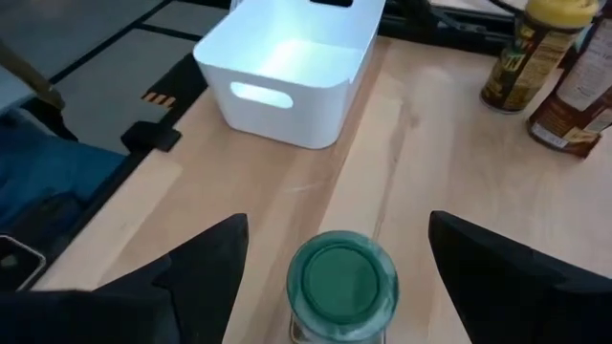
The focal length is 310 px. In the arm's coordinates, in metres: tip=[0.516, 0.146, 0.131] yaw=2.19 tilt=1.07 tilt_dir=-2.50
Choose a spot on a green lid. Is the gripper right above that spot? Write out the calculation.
Green lid: pixel (341, 285)
Spot straight below the gripper: (335, 252)
Offset right in the picture ≈ 0.002 m
Offset up in the picture ≈ -0.013 m
Picture right, in the arm's axes = (cos(yaw), sin(yaw)) = (cos(2.19), sin(2.19)) = (-0.580, 0.814)
Picture up, in the arm's axes = (-sin(yaw), cos(yaw)) = (-0.814, -0.580)
Move = offset right · picture right + offset up · picture up = 0.002 · (-0.580, 0.814) + (-0.013) · (-0.814, -0.580) = (0.009, 0.009) m
Target = tip + move = (0.516, 0.146) + (0.009, 0.009) = (0.525, 0.155) m
Length of the move = √(0.009² + 0.009²) = 0.013 m
Lined up (within 0.02 m)? 0.013 < 0.02, so yes
